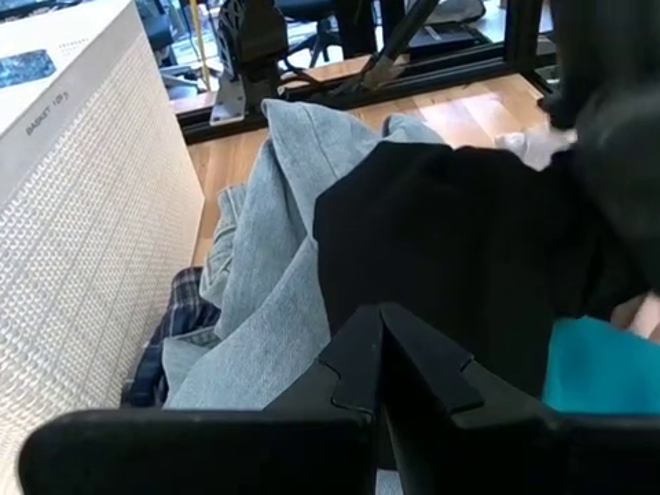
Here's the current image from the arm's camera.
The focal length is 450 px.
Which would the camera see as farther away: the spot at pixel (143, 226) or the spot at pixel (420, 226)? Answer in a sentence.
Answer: The spot at pixel (143, 226) is the farther one.
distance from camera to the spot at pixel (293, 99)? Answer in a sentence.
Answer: The camera is 696 mm from the spot at pixel (293, 99).
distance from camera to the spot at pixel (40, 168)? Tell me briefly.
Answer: Somewhere near 246 mm.
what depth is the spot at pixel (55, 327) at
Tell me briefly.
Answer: About 242 mm from the camera.
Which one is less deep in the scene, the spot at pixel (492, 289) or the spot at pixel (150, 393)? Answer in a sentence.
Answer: I'd say the spot at pixel (492, 289).
